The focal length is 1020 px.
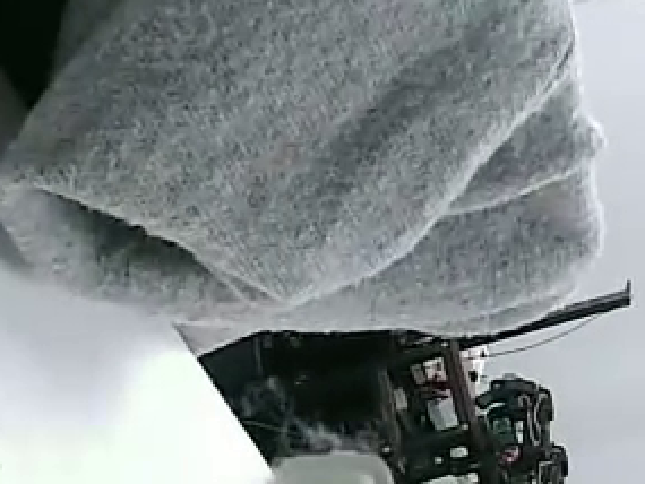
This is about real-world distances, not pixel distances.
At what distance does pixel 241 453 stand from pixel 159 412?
0.413ft

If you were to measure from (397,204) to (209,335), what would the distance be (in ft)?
0.801

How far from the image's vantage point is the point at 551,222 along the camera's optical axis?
0.478 m

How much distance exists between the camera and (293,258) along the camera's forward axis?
0.389 meters

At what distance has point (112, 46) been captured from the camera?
358 mm

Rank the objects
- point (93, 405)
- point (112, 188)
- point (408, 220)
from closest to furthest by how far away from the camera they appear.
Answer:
point (112, 188), point (408, 220), point (93, 405)

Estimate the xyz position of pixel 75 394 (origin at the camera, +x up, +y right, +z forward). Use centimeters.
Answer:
(-6.6, -10.6, 44.0)

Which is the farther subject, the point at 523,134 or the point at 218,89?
the point at 523,134

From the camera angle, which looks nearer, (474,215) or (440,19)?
(440,19)

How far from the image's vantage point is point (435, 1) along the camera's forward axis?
0.380m

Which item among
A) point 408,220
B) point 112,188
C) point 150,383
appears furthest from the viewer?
point 150,383

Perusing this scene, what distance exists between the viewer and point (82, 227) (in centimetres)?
39.8

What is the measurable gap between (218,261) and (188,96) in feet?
0.206

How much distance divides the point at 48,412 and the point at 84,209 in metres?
0.085

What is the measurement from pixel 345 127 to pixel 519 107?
2.89 inches

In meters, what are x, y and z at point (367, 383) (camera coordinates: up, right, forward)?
(-0.350, 0.112, 2.508)

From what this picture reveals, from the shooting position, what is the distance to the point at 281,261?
1.273ft

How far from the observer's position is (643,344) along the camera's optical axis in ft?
9.954

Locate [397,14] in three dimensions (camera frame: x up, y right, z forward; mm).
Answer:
(82, 27, 377)

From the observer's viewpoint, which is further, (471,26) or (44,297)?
(44,297)

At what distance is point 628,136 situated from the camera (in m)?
2.691

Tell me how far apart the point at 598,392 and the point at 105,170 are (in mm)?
2974

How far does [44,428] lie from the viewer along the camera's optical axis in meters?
0.403
